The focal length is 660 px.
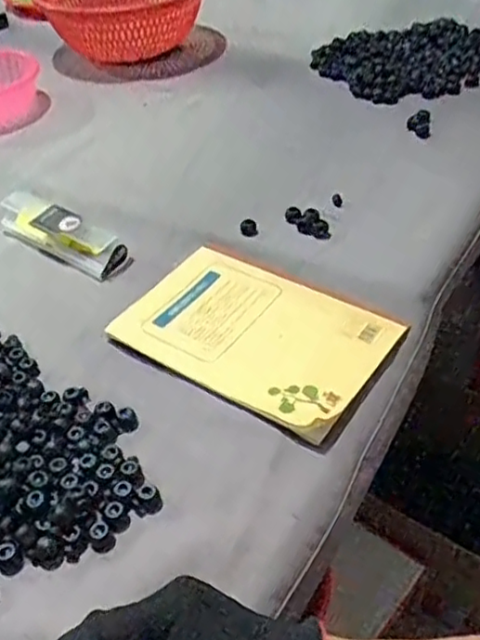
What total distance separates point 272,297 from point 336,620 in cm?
42.6

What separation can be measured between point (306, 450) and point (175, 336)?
0.154 m

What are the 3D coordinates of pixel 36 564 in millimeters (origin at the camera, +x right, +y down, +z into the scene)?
(-125, 151, 395)

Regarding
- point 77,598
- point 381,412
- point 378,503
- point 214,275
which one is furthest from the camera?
point 378,503

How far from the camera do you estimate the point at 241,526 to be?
0.411 meters

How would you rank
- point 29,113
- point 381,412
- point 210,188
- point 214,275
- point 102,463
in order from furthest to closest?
point 29,113, point 210,188, point 214,275, point 381,412, point 102,463

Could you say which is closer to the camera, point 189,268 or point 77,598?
point 77,598

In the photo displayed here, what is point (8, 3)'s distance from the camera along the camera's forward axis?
1.268 metres

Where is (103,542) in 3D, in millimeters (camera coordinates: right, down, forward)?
(-86, 140, 407)

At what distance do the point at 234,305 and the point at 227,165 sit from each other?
203 mm

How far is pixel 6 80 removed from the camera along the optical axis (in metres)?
0.926

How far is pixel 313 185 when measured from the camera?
69.8cm

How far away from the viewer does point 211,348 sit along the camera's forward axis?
0.529m

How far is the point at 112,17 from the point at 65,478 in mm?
746

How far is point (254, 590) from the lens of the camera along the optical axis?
384 millimetres

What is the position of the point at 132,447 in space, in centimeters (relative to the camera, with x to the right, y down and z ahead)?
(-7.7, 9.1, 46.2)

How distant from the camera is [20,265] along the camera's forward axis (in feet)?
2.183

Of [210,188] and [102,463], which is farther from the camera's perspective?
[210,188]

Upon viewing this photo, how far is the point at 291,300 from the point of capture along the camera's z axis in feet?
1.860

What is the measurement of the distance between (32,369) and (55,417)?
0.212 ft

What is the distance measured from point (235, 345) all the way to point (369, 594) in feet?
1.383

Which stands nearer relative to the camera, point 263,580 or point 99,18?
point 263,580

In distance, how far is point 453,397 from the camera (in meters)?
0.943
